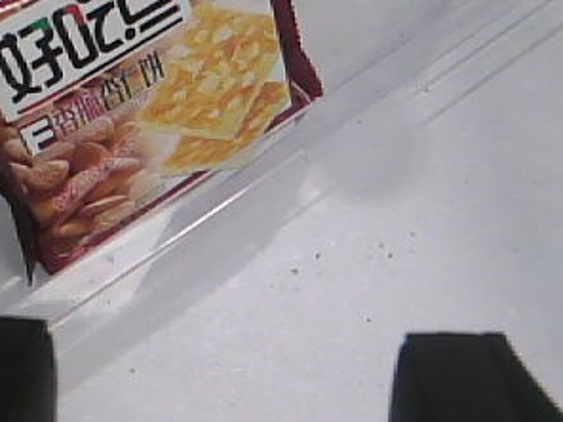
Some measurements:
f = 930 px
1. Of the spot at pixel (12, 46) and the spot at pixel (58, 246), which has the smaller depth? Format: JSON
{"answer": "spot at pixel (12, 46)"}
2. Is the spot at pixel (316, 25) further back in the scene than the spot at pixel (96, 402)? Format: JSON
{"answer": true}
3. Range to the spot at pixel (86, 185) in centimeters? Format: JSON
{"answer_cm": 34.9}
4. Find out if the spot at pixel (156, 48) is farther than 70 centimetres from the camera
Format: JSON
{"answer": false}
